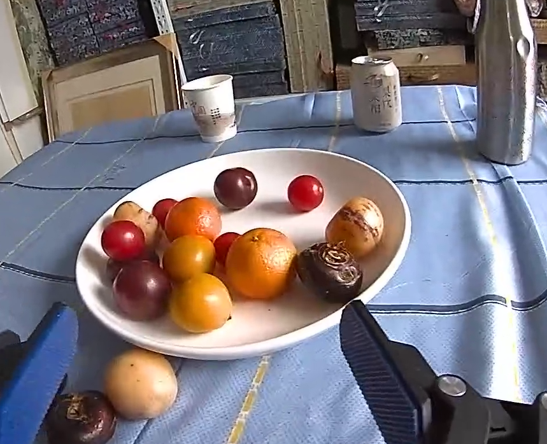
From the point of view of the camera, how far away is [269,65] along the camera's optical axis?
1334mm

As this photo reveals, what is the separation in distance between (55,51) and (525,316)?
1887 millimetres

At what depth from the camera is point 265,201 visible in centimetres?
37.1

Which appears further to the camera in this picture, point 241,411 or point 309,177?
point 309,177

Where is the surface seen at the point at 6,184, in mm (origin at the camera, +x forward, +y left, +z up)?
(528, 430, 58)

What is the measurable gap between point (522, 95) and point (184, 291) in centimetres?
37.2

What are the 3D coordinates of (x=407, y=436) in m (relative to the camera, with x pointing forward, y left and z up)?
(0.076, -0.032, -0.048)

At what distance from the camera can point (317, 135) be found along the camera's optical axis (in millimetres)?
506

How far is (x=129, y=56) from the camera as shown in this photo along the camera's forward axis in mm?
1295

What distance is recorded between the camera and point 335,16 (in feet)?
4.167

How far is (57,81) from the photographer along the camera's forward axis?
1380 millimetres

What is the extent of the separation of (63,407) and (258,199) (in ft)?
0.828

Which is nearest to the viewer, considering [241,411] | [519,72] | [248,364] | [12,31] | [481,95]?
[241,411]

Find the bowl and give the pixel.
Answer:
[259, 338]

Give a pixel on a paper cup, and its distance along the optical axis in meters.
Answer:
[211, 107], 0.513 meters

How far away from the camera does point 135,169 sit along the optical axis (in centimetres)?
50.4

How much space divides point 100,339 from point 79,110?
1422mm

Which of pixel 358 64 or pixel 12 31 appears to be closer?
pixel 358 64

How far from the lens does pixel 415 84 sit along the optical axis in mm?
1227
